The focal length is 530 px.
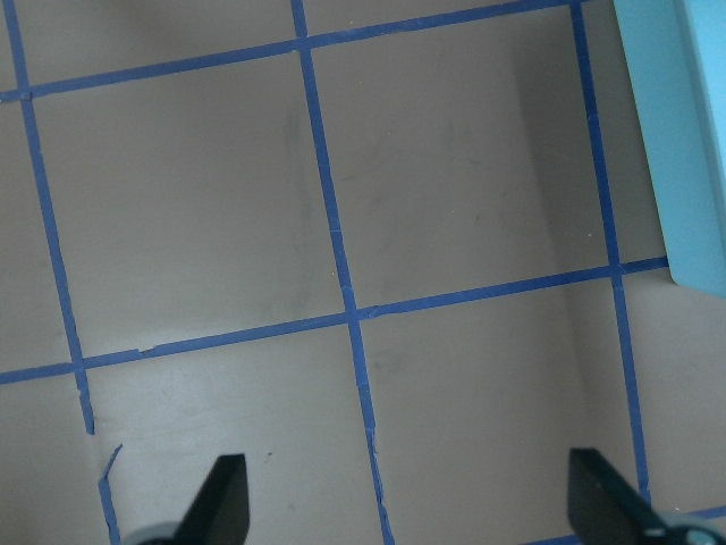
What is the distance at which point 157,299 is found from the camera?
0.466 metres

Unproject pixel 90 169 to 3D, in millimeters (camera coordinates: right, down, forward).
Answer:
(-239, -89, 458)

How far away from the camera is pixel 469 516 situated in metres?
0.485

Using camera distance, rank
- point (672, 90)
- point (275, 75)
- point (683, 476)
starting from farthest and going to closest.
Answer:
point (683, 476) > point (275, 75) > point (672, 90)

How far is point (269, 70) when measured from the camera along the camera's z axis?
1.494ft

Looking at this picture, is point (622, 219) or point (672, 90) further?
point (622, 219)

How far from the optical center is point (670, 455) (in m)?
0.485

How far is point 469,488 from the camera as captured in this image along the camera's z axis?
0.483 meters

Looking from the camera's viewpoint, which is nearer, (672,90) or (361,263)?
(672,90)

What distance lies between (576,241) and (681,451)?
0.219 metres

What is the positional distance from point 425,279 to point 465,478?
0.186 m

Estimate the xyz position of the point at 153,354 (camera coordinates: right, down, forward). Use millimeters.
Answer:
(-188, 73, 469)

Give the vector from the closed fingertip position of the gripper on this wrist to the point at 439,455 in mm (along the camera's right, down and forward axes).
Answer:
(56, 109, 321)

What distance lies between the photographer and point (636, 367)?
0.479m

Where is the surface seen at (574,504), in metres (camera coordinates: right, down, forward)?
(0.056, 0.062, 0.141)

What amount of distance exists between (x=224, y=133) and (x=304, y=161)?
0.241 ft

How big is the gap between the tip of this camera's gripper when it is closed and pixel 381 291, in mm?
312

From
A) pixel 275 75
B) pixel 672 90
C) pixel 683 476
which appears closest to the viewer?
pixel 672 90

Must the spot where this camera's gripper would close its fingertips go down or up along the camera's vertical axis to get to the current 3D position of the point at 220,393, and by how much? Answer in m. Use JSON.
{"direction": "down", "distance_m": 0.051}

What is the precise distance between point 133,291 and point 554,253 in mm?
374

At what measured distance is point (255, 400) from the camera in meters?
0.474

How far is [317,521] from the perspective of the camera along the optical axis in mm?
482

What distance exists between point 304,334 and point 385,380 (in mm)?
84

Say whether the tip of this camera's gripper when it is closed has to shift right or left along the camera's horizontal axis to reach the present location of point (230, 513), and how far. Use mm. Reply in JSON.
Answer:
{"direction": "left", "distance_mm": 44}

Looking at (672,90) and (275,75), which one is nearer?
(672,90)

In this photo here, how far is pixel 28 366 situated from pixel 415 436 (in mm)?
351

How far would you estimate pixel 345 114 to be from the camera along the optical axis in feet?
1.506
